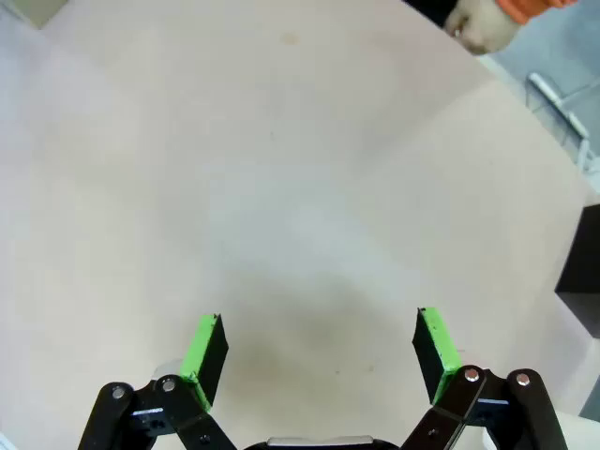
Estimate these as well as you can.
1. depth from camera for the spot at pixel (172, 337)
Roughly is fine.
Around 0.24m.
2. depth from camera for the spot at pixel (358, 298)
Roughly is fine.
Around 0.25m.
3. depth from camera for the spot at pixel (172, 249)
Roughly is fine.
Around 0.24m.
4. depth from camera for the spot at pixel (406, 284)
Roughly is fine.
Around 0.26m.
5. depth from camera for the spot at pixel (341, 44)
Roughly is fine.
Around 0.27m.
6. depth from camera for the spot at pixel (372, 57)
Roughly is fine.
Around 0.28m.
